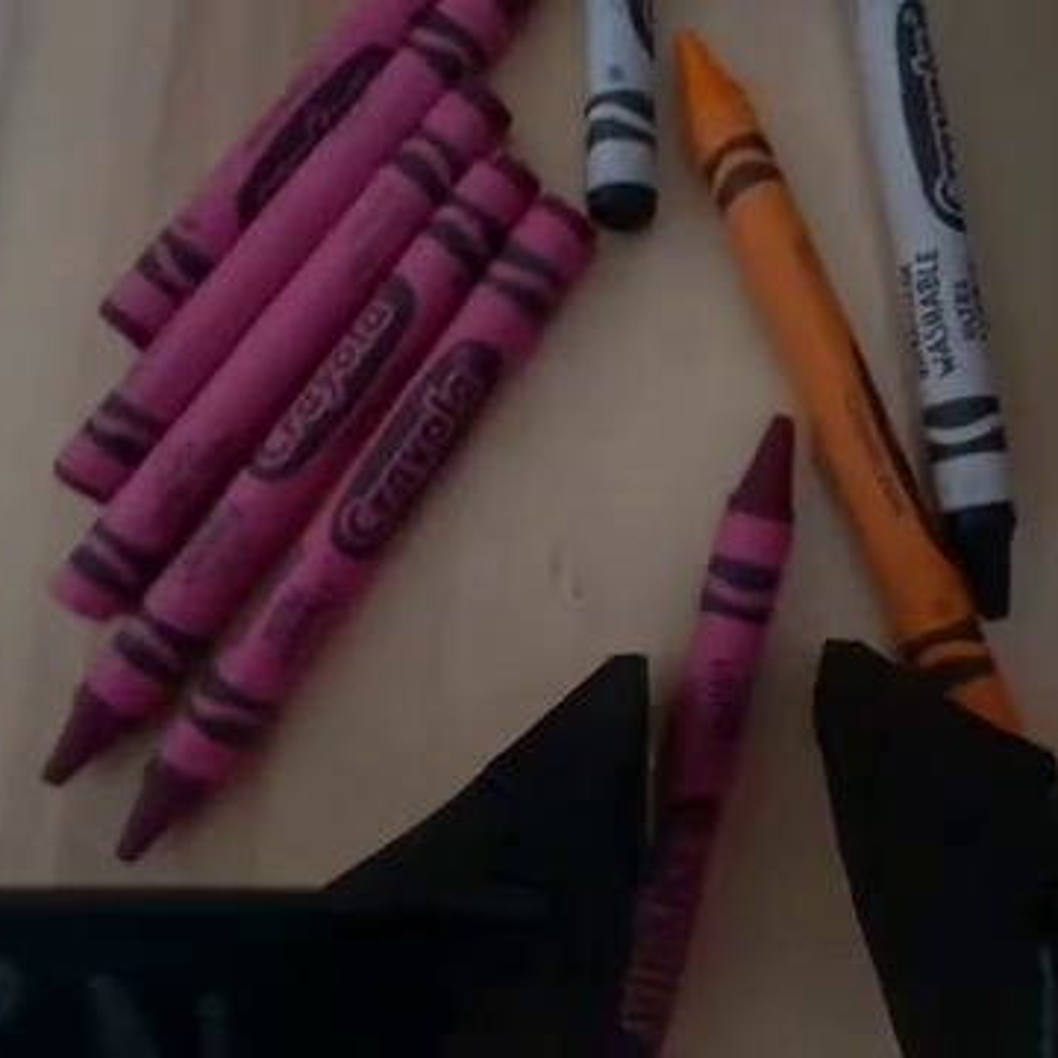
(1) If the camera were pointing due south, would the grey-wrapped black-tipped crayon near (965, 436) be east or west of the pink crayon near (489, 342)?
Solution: west
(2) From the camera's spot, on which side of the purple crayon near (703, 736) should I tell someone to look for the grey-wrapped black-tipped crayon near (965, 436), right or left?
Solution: right
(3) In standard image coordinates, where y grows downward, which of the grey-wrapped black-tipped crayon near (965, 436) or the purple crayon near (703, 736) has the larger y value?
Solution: the purple crayon
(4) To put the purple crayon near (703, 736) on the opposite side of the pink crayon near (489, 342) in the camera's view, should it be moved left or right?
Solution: left
